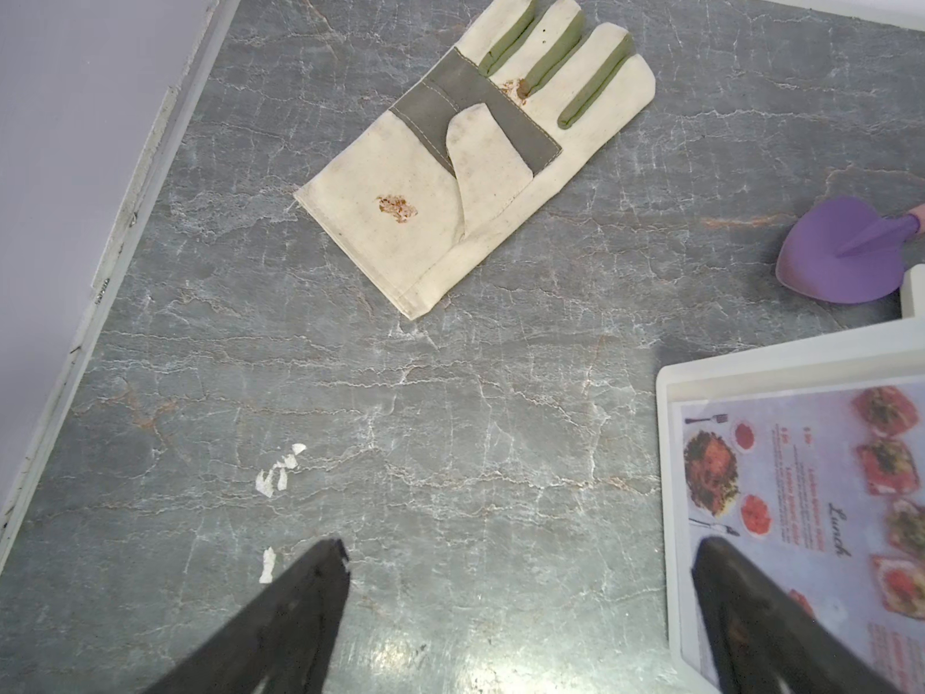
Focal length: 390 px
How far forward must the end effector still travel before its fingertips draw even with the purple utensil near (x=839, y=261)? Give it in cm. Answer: Approximately 19.9 cm.
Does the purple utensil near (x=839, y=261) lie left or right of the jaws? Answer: Confirmed: right.
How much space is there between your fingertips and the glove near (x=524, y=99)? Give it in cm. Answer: 29.9 cm from the fingertips.
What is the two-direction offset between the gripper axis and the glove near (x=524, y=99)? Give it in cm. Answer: Go 1.0 cm to the right and 10.8 cm up.
